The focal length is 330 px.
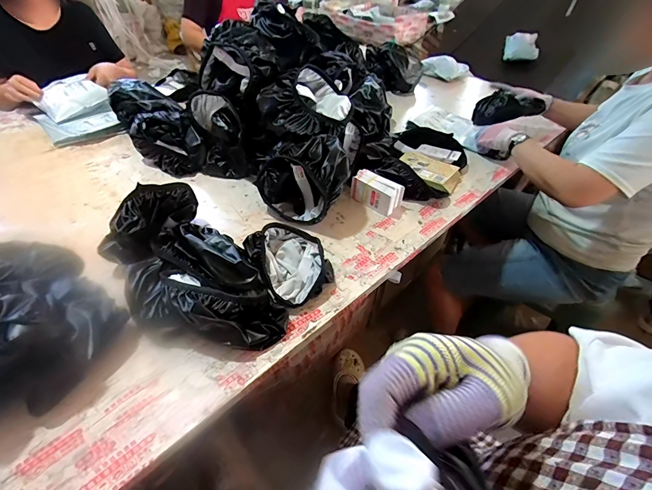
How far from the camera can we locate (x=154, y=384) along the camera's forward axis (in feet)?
1.424

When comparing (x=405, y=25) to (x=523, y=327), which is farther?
(x=405, y=25)

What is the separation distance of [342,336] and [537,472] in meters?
0.962

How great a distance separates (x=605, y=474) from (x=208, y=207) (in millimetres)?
719

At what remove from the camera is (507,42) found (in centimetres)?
187.1

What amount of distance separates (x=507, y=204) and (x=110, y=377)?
1.248m

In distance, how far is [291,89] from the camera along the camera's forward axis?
0.683 metres

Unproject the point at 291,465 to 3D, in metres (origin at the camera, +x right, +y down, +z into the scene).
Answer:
(-0.101, 0.648, 0.966)

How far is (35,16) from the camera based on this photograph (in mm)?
1082

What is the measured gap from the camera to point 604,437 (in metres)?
0.215

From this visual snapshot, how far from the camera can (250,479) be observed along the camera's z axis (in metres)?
0.898

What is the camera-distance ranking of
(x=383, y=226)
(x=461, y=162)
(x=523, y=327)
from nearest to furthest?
(x=383, y=226)
(x=461, y=162)
(x=523, y=327)

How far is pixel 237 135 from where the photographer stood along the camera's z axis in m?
0.758

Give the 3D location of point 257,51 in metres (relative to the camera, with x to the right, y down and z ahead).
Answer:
(-0.151, -0.425, 0.722)

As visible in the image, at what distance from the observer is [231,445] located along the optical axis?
0.902 metres

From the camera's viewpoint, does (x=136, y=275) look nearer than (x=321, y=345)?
Yes

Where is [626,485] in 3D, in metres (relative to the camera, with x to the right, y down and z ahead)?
(0.166, 0.133, 0.182)

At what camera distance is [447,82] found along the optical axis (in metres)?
1.445

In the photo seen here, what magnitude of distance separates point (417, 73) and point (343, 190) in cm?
77.6

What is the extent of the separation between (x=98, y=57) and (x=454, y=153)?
4.305 ft

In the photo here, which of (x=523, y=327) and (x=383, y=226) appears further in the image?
(x=523, y=327)

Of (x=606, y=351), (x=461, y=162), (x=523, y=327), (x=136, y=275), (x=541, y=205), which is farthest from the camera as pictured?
(x=523, y=327)

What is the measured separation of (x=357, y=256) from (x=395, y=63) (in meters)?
0.927
